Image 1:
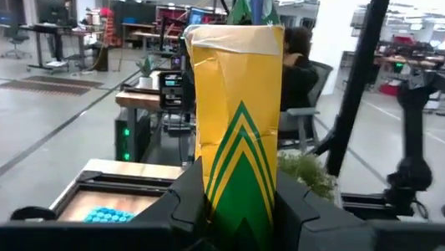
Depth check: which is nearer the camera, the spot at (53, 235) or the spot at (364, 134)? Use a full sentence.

In the depth comparison of the spot at (53, 235) and the spot at (364, 134), the closer one is the spot at (53, 235).

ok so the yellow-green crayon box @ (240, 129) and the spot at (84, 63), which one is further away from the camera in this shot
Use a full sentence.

From the camera's viewpoint, the farther of the yellow-green crayon box @ (240, 129) and the spot at (84, 63) is the spot at (84, 63).

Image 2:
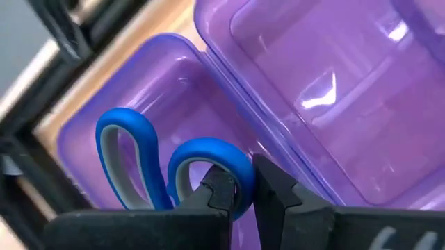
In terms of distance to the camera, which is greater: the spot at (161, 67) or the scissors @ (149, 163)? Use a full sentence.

In terms of distance to the camera, between the spot at (161, 67) and the scissors @ (149, 163) the larger belongs to the spot at (161, 67).

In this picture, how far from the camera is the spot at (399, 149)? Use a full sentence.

The spot at (399, 149) lies at roughly 0.16 m from the camera.

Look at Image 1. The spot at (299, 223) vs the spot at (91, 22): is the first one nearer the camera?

yes

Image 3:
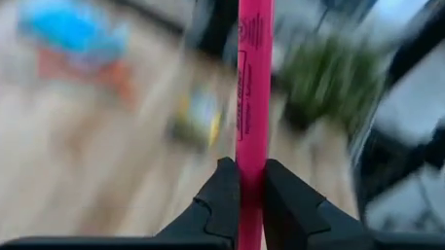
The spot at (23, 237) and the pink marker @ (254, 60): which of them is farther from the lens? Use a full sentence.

Of the pair the spot at (23, 237) and the pink marker @ (254, 60), the one farther out is the spot at (23, 237).

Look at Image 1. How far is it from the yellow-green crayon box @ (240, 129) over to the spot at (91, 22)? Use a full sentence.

The distance of the yellow-green crayon box @ (240, 129) from the spot at (91, 22) is about 5.94 m.

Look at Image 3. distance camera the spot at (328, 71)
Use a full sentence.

From where the picture was taken, the spot at (328, 71) is about 0.50 m away.

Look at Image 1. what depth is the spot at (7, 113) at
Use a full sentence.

The camera is separated from the spot at (7, 113) by 3.34 m.

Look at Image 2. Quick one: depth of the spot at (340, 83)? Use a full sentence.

The distance between the lens and the spot at (340, 83) is 0.16 m.

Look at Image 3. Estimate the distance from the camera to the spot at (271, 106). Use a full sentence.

The depth of the spot at (271, 106) is 0.66 m.

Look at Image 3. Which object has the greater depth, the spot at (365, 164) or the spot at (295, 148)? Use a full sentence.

Out of the spot at (365, 164) and the spot at (295, 148), the one further from the camera is the spot at (365, 164).

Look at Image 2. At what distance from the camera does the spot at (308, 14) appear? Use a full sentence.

The spot at (308, 14) has a depth from the camera of 0.16 m.

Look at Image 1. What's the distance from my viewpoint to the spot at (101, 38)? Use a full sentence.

The depth of the spot at (101, 38) is 5.19 m.

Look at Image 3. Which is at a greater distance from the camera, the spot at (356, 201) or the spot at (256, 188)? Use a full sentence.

Of the spot at (356, 201) and the spot at (256, 188), the one farther from the camera is the spot at (356, 201).

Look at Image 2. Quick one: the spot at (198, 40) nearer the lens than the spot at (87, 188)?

yes

